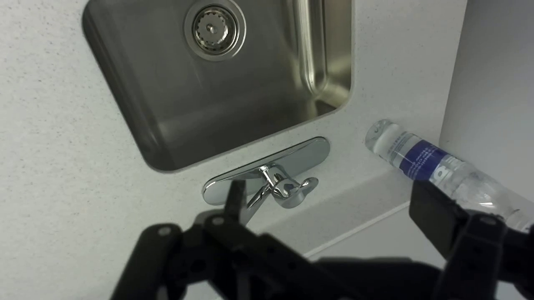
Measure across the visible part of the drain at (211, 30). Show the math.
True size ≈ 11.5 cm
Edge pixels: (184, 30), (245, 30)
Size in pixels = 245 - 184 = 61 px
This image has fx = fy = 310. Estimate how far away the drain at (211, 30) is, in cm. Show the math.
Distance = focal length * true size / size in pixels = 310 * 11.5 / 61 = 58.4 cm
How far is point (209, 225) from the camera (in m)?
0.113
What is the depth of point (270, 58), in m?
0.635
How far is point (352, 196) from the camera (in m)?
0.719
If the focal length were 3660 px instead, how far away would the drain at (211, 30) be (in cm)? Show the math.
Distance = focal length * true size / size in pixels = 3660 * 11.5 / 61 = 690.0 cm
